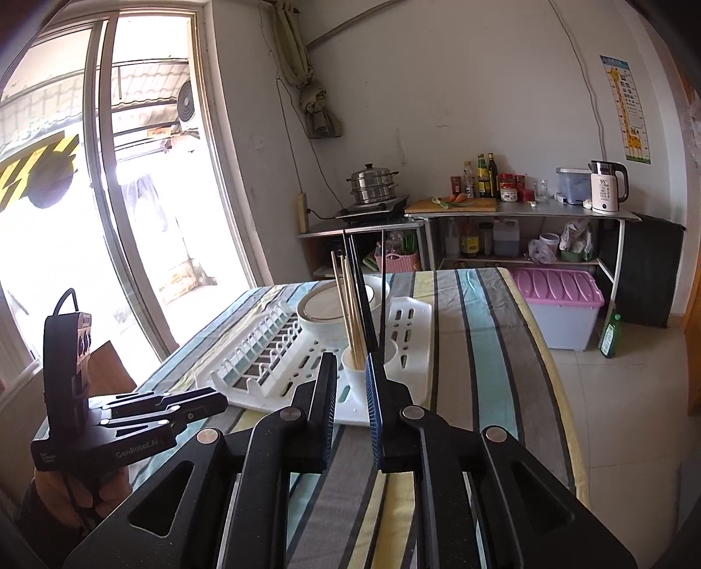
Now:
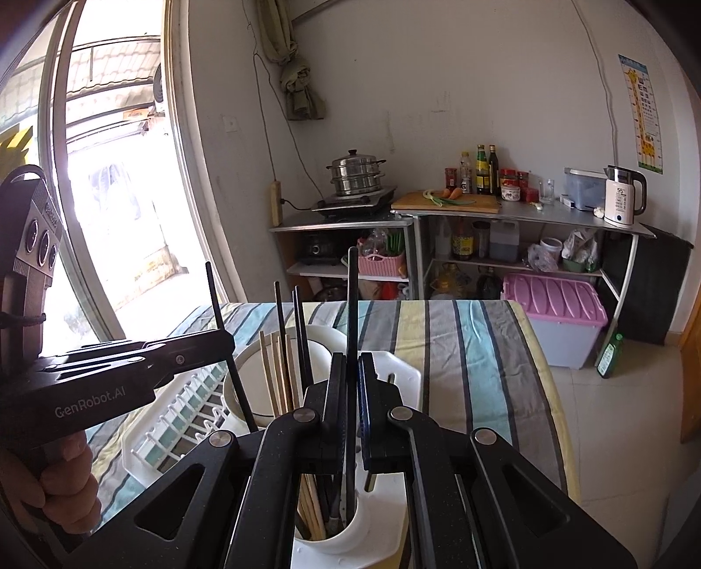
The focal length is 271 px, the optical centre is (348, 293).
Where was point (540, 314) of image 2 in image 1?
[540, 298]
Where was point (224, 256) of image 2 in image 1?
[259, 259]
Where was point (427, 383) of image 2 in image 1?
[437, 314]
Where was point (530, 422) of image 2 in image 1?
[512, 332]
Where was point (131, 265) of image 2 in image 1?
[156, 276]
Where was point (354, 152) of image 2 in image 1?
[370, 166]
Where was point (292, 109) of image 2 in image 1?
[312, 128]
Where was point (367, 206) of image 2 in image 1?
[384, 212]
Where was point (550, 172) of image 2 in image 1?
[543, 174]
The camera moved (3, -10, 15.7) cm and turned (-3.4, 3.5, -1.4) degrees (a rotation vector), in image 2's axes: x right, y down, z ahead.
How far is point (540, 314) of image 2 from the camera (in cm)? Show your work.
Same point in image 1: (540, 298)
Lens distortion: too large to triangulate
Estimated depth ≈ 91.9 cm
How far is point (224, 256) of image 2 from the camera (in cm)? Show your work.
Same point in image 1: (259, 259)
Lens distortion: too large to triangulate
Estimated depth ≈ 117.9 cm
